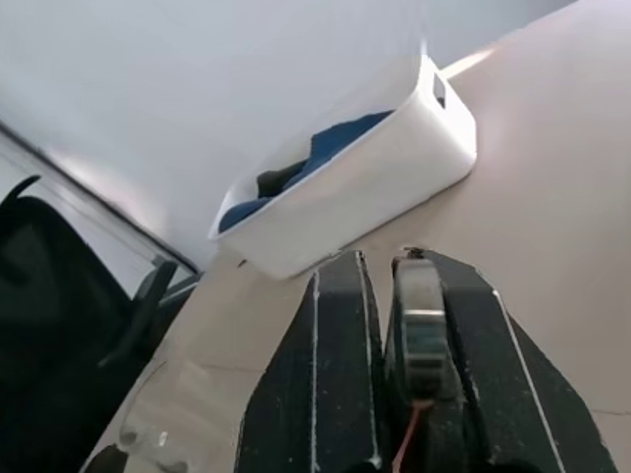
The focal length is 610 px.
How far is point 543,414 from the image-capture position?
0.202ft

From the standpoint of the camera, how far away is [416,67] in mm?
499

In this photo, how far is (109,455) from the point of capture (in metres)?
0.380

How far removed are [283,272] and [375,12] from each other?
430 mm

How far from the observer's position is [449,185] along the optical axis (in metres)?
0.485

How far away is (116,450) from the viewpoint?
1.263 ft

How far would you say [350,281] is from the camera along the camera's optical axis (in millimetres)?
81

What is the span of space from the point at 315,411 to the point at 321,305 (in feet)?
0.056

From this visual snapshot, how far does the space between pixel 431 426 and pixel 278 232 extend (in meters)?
0.511

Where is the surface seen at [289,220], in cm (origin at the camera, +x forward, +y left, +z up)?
(55.6, 2.4, 1.4)

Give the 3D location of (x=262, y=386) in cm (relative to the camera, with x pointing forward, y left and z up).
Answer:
(6.9, 0.6, -1.7)

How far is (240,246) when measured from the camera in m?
0.592

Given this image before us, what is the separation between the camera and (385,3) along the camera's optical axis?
824mm

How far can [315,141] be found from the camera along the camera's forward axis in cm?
55.2

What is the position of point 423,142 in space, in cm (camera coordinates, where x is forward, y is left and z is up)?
(46.3, -8.3, 7.2)

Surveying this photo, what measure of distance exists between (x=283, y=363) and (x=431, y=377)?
0.057 feet
